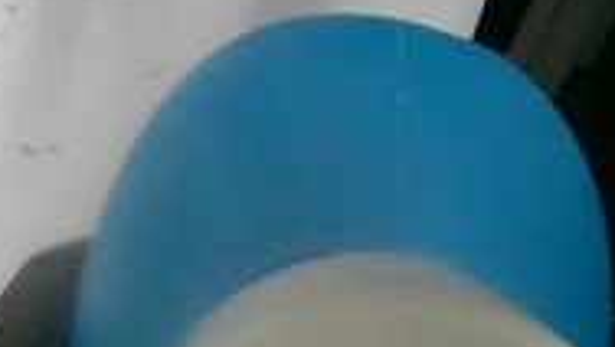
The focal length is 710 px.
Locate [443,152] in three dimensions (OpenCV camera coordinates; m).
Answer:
(0.014, -0.002, 0.076)

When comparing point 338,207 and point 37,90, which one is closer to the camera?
point 338,207

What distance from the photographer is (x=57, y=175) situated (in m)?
0.295

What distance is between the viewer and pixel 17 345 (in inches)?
2.88

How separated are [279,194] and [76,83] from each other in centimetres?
24.4

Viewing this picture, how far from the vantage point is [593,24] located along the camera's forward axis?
0.152 meters

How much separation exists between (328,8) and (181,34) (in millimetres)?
62

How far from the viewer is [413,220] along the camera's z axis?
2.78 inches

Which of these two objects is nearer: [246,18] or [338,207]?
[338,207]

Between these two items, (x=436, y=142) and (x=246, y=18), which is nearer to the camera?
(x=436, y=142)

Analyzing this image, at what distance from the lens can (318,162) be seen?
0.073 meters

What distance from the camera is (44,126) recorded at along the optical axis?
0.960ft

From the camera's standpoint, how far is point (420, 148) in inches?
2.94

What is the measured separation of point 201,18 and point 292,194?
239 millimetres

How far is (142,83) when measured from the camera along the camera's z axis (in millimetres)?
296

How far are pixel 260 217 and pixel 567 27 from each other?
0.105 metres

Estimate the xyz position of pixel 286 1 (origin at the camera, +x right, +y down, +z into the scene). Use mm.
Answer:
(-10, -70, 300)
